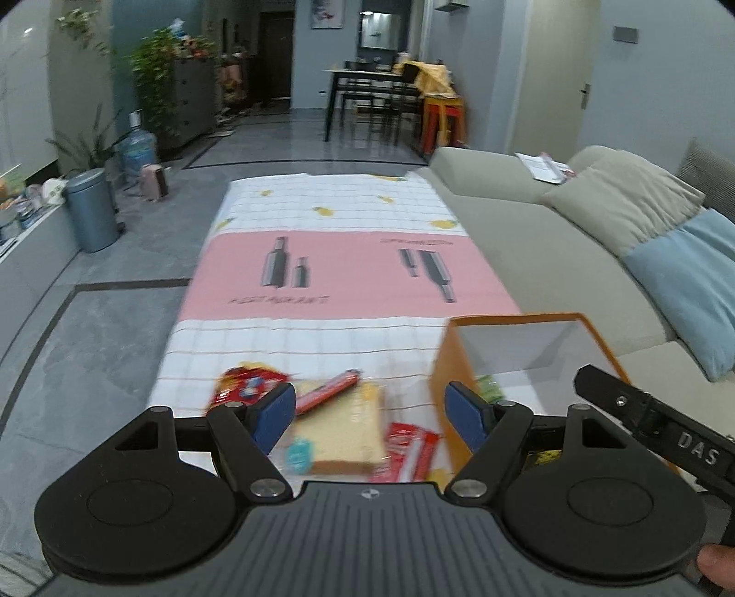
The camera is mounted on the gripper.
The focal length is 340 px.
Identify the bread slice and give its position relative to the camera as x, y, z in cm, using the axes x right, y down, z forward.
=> (-2.8, 13.0, 34.6)
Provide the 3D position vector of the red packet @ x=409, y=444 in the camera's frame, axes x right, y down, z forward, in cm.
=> (4.4, 15.4, 36.0)
